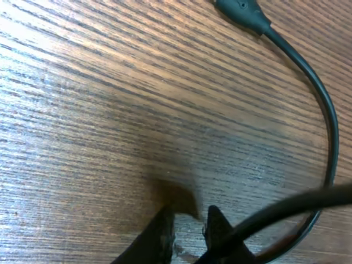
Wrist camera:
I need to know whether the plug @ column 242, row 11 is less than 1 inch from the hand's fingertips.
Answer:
no
